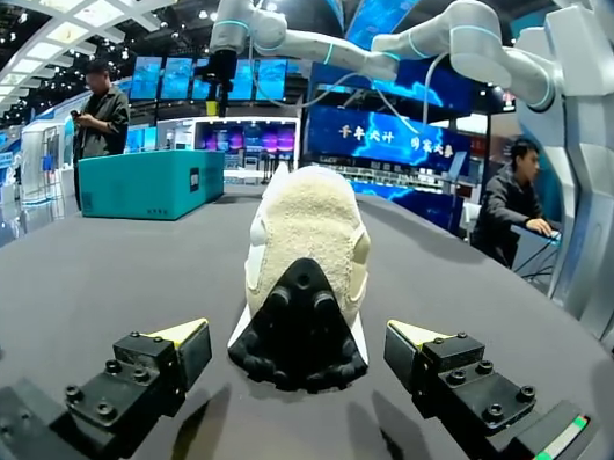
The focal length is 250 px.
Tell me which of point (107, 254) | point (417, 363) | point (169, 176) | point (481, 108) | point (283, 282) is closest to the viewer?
point (417, 363)

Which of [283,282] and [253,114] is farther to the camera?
[253,114]

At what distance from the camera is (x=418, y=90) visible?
81.61 inches

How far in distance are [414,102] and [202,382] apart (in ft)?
9.369

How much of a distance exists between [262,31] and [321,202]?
671 millimetres

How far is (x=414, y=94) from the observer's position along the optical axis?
2.091 m

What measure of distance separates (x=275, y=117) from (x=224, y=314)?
208.85 inches

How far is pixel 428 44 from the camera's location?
1.420 ft

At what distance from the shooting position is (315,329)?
0.112m

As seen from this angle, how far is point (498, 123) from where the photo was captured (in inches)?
133.58

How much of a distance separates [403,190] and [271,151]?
11.153 ft

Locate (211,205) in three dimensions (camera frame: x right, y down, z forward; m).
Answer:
(-0.245, -0.063, 0.595)

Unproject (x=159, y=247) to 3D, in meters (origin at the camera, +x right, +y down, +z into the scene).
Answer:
(-0.214, 0.024, 0.308)

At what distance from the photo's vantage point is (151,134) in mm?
4201

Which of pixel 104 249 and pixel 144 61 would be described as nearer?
pixel 104 249

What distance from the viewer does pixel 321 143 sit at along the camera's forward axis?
227.6cm

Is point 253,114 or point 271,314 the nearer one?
point 271,314

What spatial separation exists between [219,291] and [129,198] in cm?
37.0

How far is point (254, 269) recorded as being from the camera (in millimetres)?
130

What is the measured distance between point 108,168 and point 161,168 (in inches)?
5.96

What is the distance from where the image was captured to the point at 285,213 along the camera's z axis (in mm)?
122

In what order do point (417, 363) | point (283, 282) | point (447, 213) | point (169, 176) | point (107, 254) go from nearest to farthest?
point (417, 363)
point (283, 282)
point (107, 254)
point (169, 176)
point (447, 213)

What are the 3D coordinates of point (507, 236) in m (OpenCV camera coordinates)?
(1.098, 0.028, 1.009)
